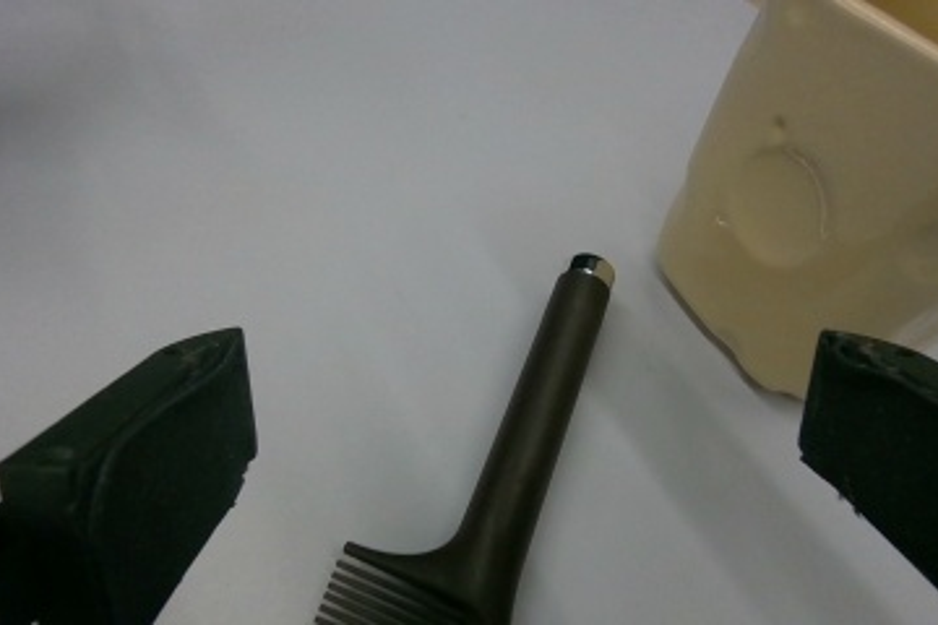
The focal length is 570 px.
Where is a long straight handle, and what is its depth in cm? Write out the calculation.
Pixel: (509, 498)
Edges: (507, 413), (563, 434)
Apparent size = √((563 − 507)² + (434 − 413)²) = 60 px
True size ≈ 1.7 cm
Depth = focal length × true size ÷ apparent size = 570 × 1.7 ÷ 60 = 16.1 cm
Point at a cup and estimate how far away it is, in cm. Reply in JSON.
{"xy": [850, 222], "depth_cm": 13.3}
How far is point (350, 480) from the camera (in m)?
0.16
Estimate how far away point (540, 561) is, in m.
0.15
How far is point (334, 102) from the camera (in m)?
0.27
